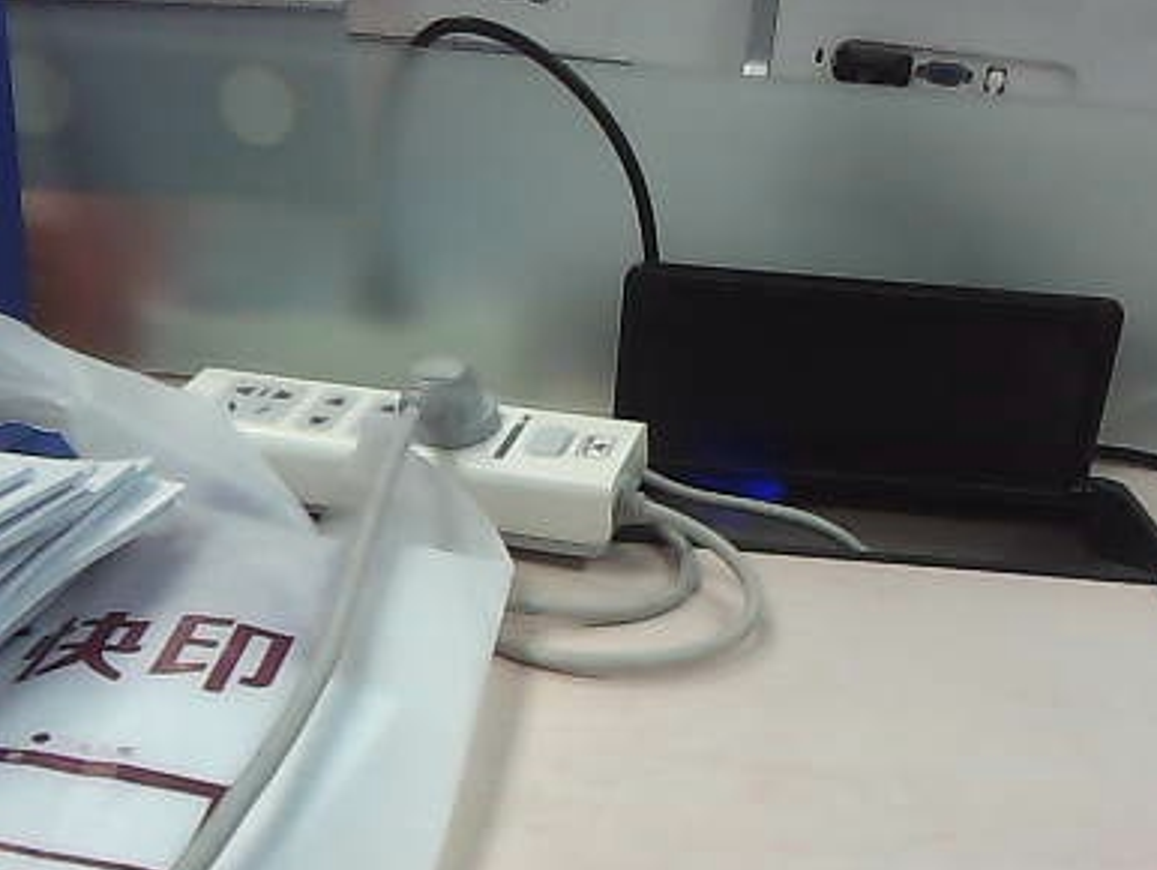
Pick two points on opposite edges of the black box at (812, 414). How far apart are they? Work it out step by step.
Actual size ≈ 22.6 cm
Edge pixels: (617, 399), (1095, 437)
Size in the image = √((1095 − 617)² + (437 − 399)²) = 480 px
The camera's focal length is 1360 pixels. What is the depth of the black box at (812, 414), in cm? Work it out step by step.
Distance = focal length × actual size ÷ size in the image = 1360 × 22.6 ÷ 480 = 64.0 cm
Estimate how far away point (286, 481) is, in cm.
52.4
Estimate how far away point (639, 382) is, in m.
0.629
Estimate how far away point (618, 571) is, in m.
0.526
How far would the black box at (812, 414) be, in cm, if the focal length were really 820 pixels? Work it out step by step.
Distance = focal length × actual size ÷ size in the image = 820 × 22.6 ÷ 480 = 38.6 cm
